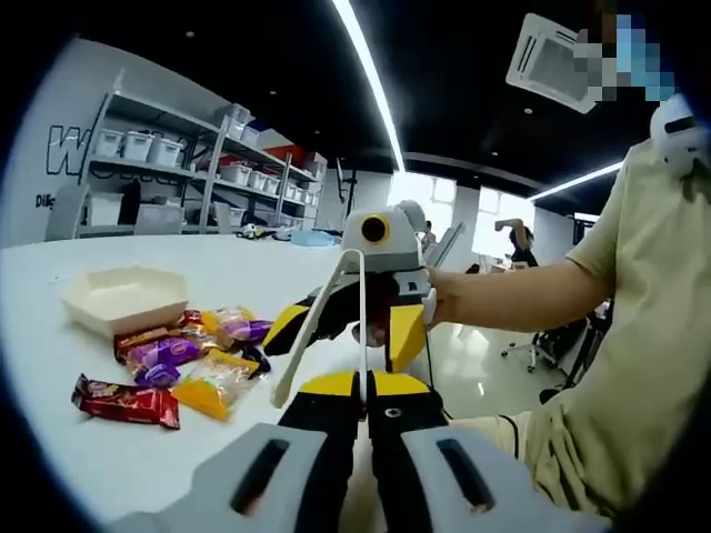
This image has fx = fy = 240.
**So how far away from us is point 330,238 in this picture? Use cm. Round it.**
173 centimetres.

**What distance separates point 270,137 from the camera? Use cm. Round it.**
342 centimetres.

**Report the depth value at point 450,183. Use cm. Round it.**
496 centimetres.

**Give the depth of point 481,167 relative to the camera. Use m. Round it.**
4.19 metres.

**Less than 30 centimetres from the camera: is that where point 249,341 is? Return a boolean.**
True

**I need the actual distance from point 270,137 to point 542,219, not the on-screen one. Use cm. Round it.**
606 centimetres.

